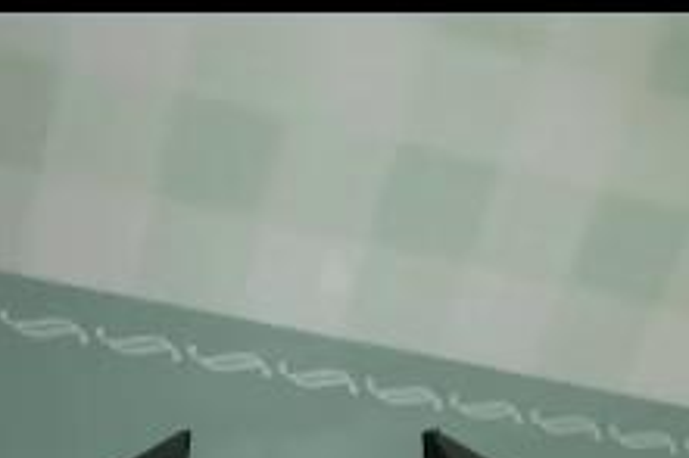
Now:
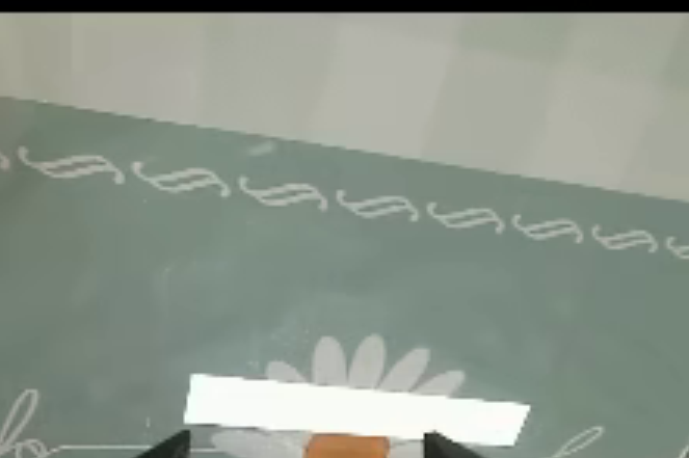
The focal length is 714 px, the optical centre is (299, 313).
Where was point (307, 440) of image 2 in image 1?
out of view
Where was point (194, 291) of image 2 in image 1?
out of view
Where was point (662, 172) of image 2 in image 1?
out of view
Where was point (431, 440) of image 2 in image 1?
on the gripper
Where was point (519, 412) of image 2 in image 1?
out of view
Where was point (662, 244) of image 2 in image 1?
out of view
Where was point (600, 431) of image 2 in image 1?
out of view
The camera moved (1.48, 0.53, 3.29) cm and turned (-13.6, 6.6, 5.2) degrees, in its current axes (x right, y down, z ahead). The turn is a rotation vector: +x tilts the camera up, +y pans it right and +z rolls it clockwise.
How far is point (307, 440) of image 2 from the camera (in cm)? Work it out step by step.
In image 1: out of view, so can't triangulate
Depth by eye ≈ 32.5 cm
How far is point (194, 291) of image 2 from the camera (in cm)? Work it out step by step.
In image 1: out of view, so can't triangulate
Depth by eye ≈ 27.7 cm
